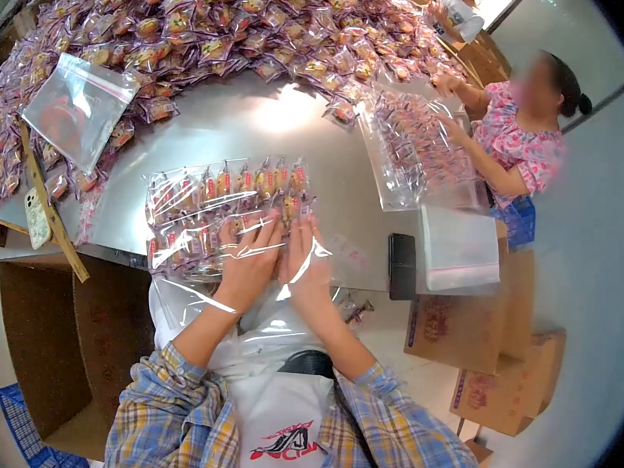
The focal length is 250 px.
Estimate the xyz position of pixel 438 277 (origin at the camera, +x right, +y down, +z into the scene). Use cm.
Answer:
(34.6, 11.5, 61.2)

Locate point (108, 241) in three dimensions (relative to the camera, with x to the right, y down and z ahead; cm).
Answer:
(-44.0, 1.6, 41.2)

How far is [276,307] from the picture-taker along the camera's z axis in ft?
1.89

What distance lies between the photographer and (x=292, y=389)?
0.37m

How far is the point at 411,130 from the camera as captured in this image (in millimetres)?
635

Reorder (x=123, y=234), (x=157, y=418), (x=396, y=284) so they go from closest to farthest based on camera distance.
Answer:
(x=157, y=418) → (x=123, y=234) → (x=396, y=284)

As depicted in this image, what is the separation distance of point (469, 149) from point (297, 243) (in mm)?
701

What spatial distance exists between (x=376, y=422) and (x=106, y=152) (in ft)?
2.42

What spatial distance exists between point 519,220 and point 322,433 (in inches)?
87.54

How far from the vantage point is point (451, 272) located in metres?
0.62

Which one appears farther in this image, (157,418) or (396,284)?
(396,284)

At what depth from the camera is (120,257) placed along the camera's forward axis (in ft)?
2.99

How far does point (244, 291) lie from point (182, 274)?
0.15m

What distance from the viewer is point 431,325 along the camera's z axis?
44.01 inches

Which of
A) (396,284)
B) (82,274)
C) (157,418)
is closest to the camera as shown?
(157,418)

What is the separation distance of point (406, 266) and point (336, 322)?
0.869 ft

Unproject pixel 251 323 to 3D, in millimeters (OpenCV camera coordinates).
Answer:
(-154, 233, 610)

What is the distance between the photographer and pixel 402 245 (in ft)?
1.92

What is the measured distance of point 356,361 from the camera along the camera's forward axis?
0.38 metres

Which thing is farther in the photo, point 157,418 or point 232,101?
point 232,101

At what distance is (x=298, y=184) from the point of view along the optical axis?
0.49m

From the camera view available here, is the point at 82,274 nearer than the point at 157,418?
No

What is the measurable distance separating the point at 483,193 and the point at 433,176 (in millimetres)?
361
